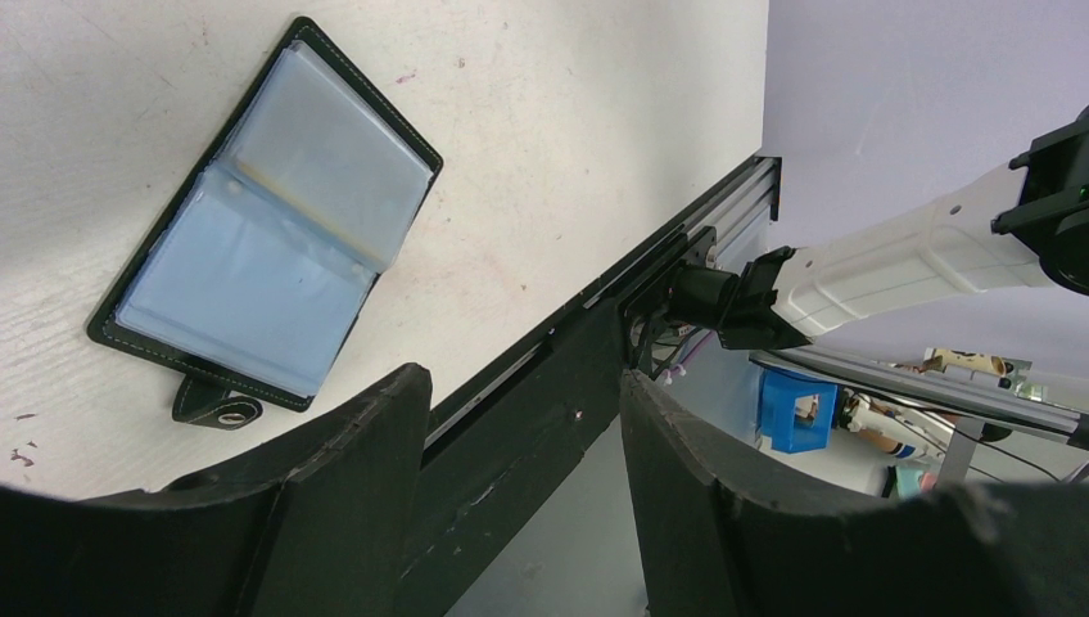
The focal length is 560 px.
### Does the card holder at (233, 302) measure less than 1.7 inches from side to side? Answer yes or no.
No

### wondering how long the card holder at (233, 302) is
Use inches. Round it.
~6 inches

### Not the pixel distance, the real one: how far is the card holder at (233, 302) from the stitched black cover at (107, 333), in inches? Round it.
~2 inches

